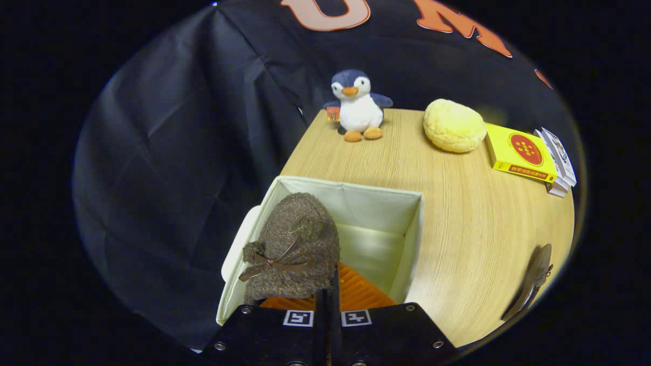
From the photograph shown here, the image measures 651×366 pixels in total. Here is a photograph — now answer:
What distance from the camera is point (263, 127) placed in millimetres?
785

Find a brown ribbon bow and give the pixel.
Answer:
(272, 264)

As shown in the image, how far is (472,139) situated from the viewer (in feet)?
0.963

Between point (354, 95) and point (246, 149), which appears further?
point (246, 149)

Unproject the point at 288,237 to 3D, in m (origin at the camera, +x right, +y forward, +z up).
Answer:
(-0.027, 0.122, -0.046)

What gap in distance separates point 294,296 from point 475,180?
43.0 cm

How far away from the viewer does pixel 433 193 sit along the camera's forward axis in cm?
32.3

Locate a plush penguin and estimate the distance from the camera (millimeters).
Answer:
(358, 105), 405 millimeters

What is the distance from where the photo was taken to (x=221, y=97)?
61.4 cm

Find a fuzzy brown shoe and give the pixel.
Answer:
[293,247]

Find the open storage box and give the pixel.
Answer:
[409,233]

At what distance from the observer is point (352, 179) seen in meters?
0.406

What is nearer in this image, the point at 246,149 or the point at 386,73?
the point at 386,73

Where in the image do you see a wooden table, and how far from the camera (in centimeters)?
(463, 249), 23.3 centimeters

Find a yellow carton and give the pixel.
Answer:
(520, 152)

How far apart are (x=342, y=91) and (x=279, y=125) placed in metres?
0.558

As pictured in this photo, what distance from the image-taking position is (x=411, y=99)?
53.7cm

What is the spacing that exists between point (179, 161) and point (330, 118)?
0.576 m

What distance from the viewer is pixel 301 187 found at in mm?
236

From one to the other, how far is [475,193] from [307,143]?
1.595 feet

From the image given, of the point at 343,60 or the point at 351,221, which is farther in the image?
the point at 343,60

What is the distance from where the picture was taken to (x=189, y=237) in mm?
510

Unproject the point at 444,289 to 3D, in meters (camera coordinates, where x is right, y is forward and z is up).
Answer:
(0.214, 0.206, -0.215)
